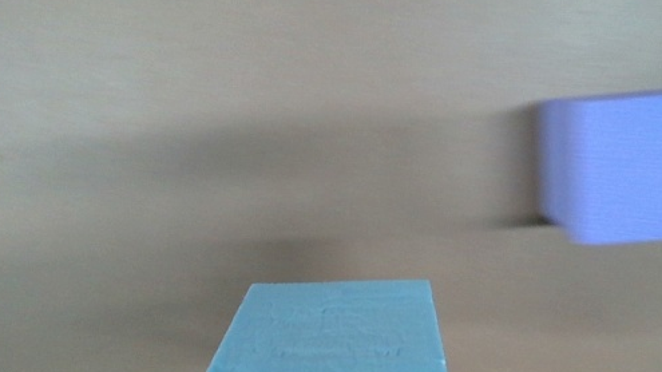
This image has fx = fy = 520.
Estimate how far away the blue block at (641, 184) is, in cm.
21.2
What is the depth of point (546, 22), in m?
0.256
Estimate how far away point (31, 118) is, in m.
0.288
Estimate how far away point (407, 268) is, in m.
0.293
